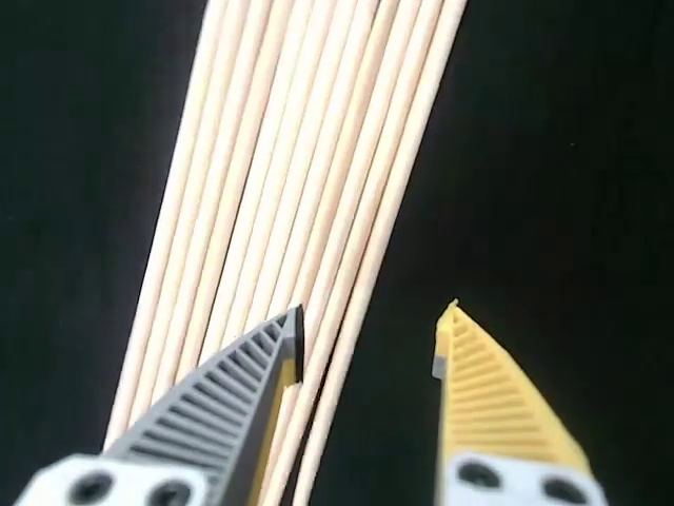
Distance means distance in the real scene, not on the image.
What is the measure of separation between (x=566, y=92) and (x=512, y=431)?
0.288ft

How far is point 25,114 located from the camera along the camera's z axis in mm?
138

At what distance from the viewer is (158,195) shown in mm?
141

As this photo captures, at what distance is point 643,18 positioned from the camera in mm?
119

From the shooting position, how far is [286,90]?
131 millimetres

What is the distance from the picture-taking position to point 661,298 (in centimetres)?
13.5

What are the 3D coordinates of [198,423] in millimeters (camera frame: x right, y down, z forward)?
(-23, 32, 89)

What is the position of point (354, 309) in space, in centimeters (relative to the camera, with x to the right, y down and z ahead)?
(0.9, 1.9, 14.3)

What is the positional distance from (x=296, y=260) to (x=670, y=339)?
11.0 centimetres

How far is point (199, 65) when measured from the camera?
13.0 centimetres

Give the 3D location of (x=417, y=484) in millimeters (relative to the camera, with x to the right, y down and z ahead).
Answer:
(30, 76, 154)

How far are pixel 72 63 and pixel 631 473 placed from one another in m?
0.204

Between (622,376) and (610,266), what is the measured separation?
0.112 ft

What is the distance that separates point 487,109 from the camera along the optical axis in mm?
127

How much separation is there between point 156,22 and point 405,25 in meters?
0.066

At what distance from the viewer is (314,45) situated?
0.420 feet

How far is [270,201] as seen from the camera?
138mm

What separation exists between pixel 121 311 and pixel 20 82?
7.2 cm
